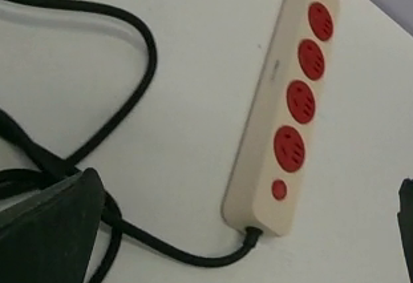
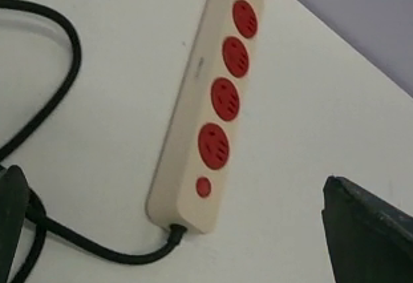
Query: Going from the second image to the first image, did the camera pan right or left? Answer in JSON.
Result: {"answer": "left"}
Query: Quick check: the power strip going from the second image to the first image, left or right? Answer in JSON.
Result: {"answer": "right"}
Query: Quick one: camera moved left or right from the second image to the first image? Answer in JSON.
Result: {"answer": "left"}
